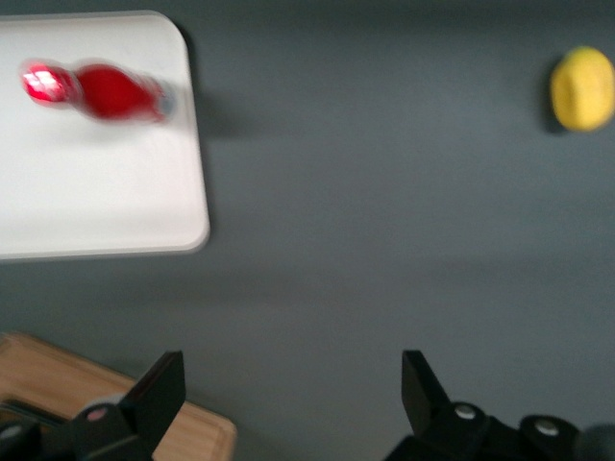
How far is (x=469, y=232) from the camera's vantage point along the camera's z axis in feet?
1.556

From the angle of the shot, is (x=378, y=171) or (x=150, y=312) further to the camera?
(x=150, y=312)

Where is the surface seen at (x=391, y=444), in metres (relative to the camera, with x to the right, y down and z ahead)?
(0.122, 0.326, 0.560)

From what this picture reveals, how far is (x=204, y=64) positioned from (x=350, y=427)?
0.531 m

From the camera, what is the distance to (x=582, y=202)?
0.468 m

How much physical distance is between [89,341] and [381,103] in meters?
0.493

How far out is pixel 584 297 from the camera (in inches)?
19.86

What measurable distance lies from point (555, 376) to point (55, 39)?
777 mm

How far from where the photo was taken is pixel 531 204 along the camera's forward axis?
0.467 m

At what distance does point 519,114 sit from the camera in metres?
0.437

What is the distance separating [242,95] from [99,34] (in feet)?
0.542

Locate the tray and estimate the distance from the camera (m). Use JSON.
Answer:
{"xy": [86, 183], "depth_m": 0.442}

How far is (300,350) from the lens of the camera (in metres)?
0.513

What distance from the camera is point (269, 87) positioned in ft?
1.380

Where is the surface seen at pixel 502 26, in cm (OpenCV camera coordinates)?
(21.3, -23.0, 41.1)

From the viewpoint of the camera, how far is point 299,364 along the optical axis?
0.519 meters

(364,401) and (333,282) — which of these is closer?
(333,282)
